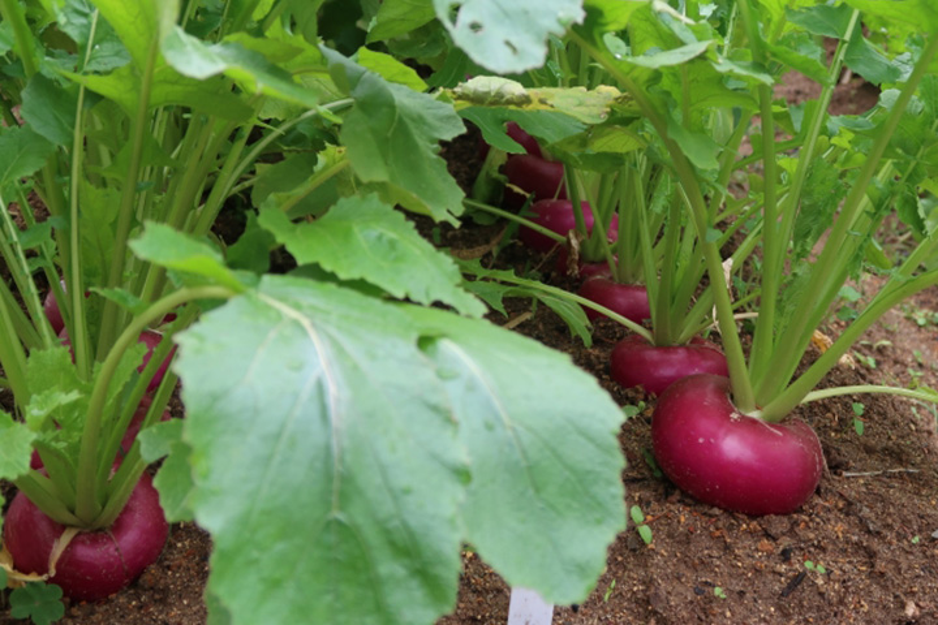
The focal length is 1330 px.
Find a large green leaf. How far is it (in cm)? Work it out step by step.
Location: (530, 456)
Edge pixels: (481, 320), (582, 597)
Size in the image = √((582 − 481)² + (597 − 320)²) = 295 px
True size ≈ 10.2 cm
Depth = focal length × true size ÷ size in the image = 1330 × 10.2 ÷ 295 = 46.0 cm
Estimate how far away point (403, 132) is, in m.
0.56
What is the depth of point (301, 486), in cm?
43.5
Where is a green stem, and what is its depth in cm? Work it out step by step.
Location: (784, 235)
Edge pixels: (756, 396), (855, 11)
Size in the image = √((855 − 756)² + (396 − 11)²) = 398 px
True size ≈ 20.7 cm
Depth = focal length × true size ÷ size in the image = 1330 × 20.7 ÷ 398 = 69.2 cm
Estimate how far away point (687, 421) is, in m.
0.70
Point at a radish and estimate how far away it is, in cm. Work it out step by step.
Location: (732, 451)
Edge pixels: (654, 412), (813, 491)
Size in the image = √((813 − 654)² + (491 − 412)²) = 178 px
True size ≈ 9.2 cm
Depth = focal length × true size ÷ size in the image = 1330 × 9.2 ÷ 178 = 68.7 cm
